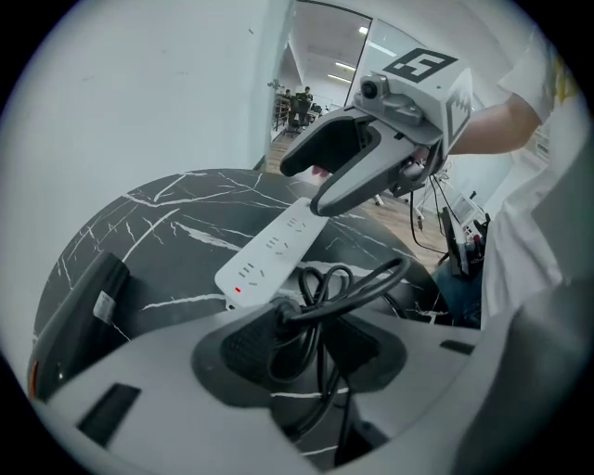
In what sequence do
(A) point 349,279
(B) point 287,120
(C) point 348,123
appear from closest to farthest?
1. (C) point 348,123
2. (A) point 349,279
3. (B) point 287,120

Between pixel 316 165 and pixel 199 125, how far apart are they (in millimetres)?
743

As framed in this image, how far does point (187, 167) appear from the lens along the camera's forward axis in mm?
518

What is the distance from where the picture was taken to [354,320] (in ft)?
0.208

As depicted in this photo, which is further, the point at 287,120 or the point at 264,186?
the point at 287,120

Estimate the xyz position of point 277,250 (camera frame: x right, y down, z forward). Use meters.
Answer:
(-0.019, 0.013, 0.144)

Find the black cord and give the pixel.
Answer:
(348,278)

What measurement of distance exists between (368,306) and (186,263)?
0.764ft

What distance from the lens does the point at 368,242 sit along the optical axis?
23.1 cm

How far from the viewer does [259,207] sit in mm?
229

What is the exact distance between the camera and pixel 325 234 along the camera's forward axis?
22.0 cm

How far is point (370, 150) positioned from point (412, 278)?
0.231m

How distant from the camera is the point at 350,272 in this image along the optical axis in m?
0.180

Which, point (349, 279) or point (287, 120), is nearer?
point (349, 279)

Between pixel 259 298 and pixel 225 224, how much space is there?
127 millimetres

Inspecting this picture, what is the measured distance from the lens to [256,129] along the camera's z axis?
1.196 meters

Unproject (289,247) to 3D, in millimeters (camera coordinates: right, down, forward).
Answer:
(-8, 10, 150)

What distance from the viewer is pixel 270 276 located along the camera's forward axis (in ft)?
0.411
